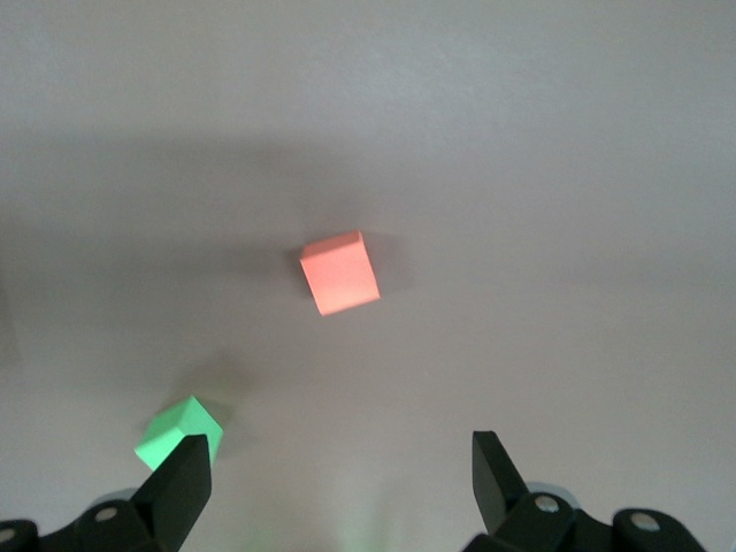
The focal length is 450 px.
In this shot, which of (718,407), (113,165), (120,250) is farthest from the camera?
(718,407)

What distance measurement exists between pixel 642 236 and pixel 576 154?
0.130m

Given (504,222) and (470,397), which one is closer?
(504,222)

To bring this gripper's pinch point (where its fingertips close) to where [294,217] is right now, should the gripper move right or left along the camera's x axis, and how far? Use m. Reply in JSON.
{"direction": "left", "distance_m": 0.069}

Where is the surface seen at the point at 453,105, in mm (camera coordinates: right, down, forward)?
(83, -173, 445)

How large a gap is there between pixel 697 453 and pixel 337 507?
51.5 cm

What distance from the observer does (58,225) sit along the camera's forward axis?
1.497 ft

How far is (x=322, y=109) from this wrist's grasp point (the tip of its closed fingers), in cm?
35.6

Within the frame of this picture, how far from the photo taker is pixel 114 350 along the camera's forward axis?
0.508 meters

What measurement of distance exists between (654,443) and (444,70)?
0.572 m

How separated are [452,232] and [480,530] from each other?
45.5cm

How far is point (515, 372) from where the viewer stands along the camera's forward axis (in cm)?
55.8

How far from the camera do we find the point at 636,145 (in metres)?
0.471

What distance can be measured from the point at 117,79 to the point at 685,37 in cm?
55.4

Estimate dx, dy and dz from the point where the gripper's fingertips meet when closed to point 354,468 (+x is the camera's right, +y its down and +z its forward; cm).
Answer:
(-1.0, 19.5, 42.9)

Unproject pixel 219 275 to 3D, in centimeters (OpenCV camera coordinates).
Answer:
(-16.6, -0.3, 48.7)

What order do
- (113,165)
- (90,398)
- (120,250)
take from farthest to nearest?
(90,398) > (120,250) > (113,165)

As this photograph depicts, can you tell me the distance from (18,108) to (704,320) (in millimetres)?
792

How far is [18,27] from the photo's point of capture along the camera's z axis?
0.395 m

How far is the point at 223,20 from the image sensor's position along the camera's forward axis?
40.5 centimetres

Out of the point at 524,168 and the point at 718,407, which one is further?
the point at 718,407

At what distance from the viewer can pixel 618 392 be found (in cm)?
58.0

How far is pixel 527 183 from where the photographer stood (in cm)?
47.7

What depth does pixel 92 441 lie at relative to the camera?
54.8cm

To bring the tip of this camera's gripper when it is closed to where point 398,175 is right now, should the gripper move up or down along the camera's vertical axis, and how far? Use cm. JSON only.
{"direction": "up", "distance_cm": 16.7}

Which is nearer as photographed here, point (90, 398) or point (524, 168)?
point (524, 168)

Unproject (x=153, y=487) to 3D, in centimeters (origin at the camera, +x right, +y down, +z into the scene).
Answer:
(-5.6, 5.4, 11.4)
